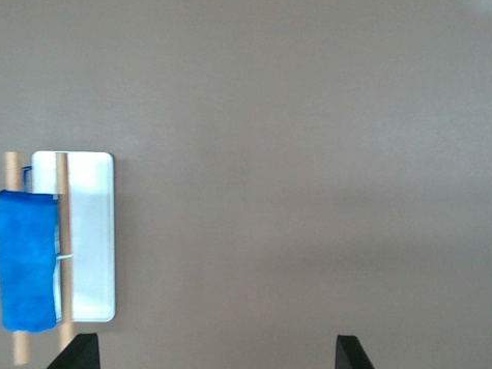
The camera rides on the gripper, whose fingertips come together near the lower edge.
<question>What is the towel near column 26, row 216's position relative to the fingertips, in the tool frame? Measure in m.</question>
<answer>Travel 0.219 metres to the left, 0.030 metres up and 0.261 metres forward.</answer>
